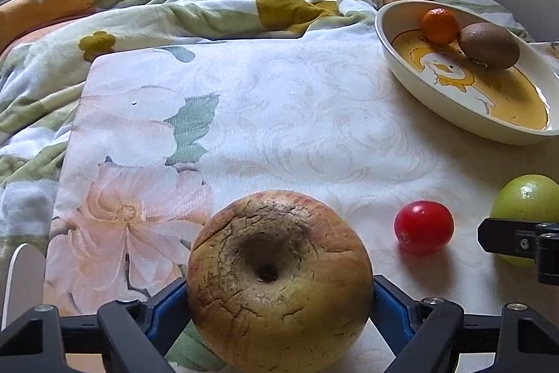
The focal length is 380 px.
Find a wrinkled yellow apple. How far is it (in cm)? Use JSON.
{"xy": [278, 282], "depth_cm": 11.9}
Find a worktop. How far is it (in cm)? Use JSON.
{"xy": [306, 126], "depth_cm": 24.7}
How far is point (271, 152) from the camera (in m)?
0.230
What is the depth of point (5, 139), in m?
0.467
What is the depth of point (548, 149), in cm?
26.3
